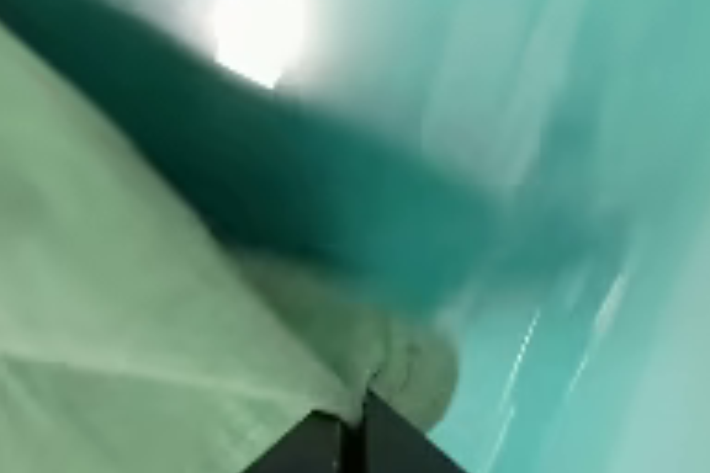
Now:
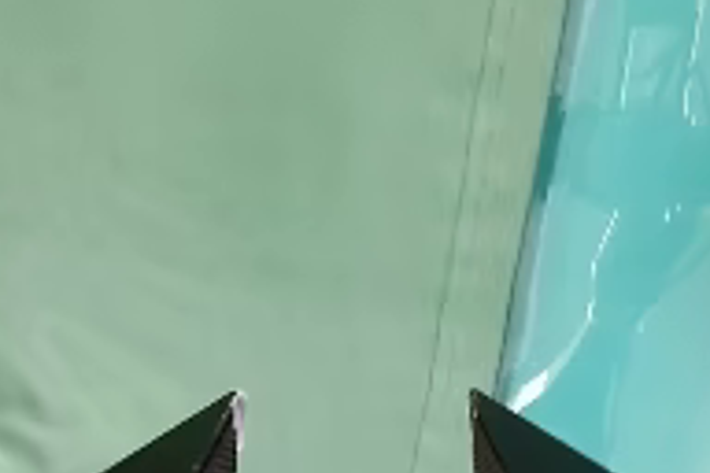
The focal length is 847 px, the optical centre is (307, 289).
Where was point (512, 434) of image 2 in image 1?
on the gripper
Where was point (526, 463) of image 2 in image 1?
on the gripper
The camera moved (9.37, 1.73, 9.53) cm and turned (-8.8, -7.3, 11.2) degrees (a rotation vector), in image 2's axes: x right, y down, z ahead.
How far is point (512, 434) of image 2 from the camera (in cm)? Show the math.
In image 1: it moves with the camera, so can't triangulate
Estimated depth ≈ 15.1 cm
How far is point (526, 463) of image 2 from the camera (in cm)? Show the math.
In image 1: it moves with the camera, so can't triangulate
Estimated depth ≈ 14.0 cm
